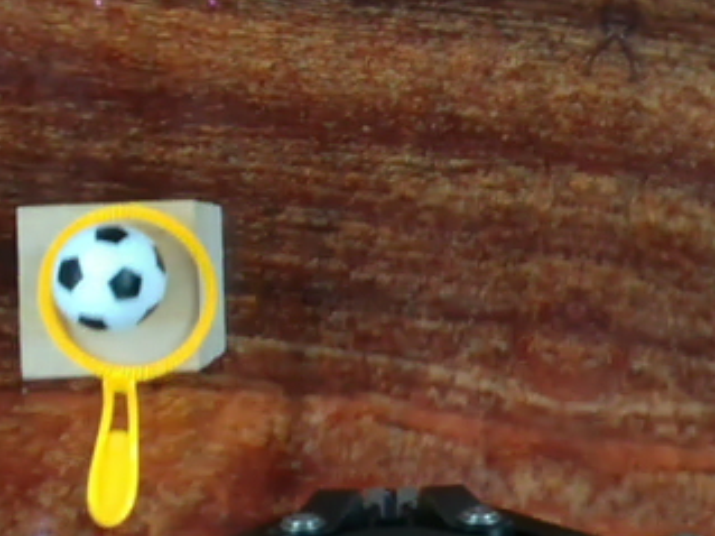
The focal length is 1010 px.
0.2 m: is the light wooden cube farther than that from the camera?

yes

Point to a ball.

x=108, y=276

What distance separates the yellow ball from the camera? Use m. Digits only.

not in frame

